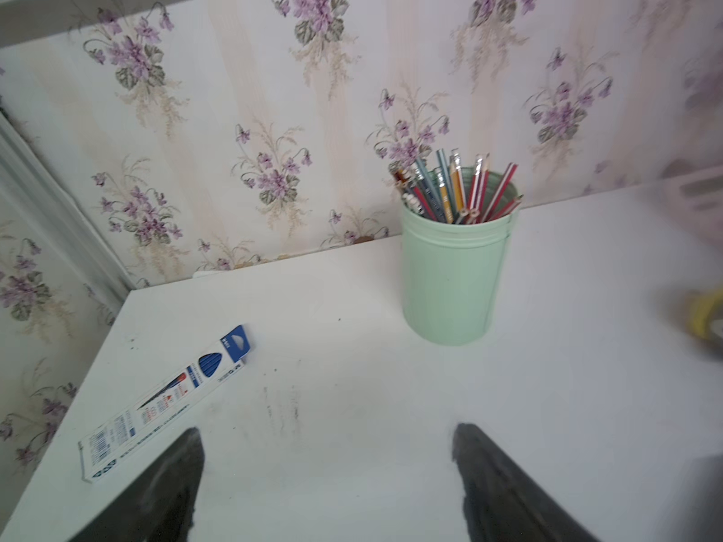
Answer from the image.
**Question:** Find the depth of the point at (190, 365). Report lengths in cm. Number only.
**Answer:** 35.7

**Question:** How far does the point at (420, 284) lie from the point of view of this shot, in cm? Number only.
**Answer:** 31.6

**Question:** Pick the farther one: the point at (273, 404) or the point at (74, 378).
**Answer:** point at (74, 378)

**Question:** Is the point at (366, 348) less than 72 cm out from the lens? True or false?
**Answer:** true

**Question:** What distance separates the point at (240, 100) from the camera, in cm? Number only.
**Answer:** 38.9

**Question:** the depth at the point at (537, 418), in cm? Number only.
**Answer:** 29.7

**Question:** Judging from the image, how far is the point at (240, 100) from the point at (537, 418), in cm? Number only.
**Answer:** 47.6

